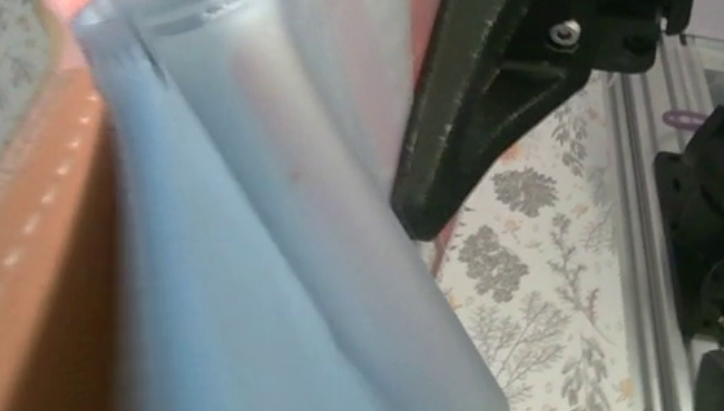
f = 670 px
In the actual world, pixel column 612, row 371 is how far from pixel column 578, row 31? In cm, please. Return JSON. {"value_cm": 42.6}
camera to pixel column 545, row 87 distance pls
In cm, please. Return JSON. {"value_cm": 15.1}
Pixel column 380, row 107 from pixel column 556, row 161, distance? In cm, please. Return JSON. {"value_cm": 56.5}
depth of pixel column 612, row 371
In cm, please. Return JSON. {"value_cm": 51.1}
